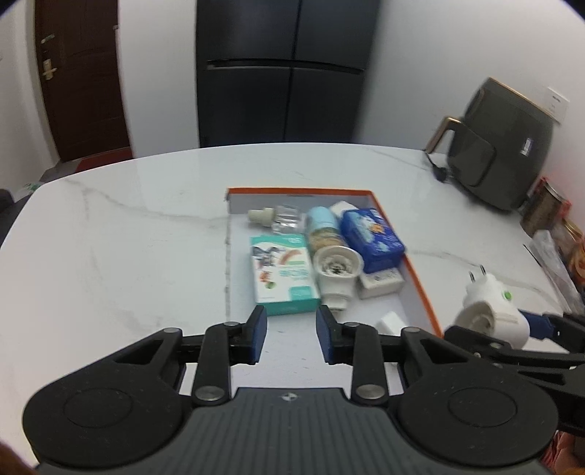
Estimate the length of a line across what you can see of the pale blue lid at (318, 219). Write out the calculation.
Real span ≈ 4.0 cm
Endpoints: (307, 221), (335, 217)
Apparent span = √((335 − 307)² + (221 − 217)²) = 28 px
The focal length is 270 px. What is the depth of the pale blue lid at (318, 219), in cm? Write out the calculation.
Distance = focal length × real span ÷ apparent span = 270 × 4.0 ÷ 28 = 38.6 cm
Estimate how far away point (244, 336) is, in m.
0.105
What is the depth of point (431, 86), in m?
0.867
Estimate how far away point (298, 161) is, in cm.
56.2
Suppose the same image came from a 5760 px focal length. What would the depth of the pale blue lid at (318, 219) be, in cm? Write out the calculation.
Distance = focal length × real span ÷ apparent span = 5760 × 4.0 ÷ 28 = 822.9 cm
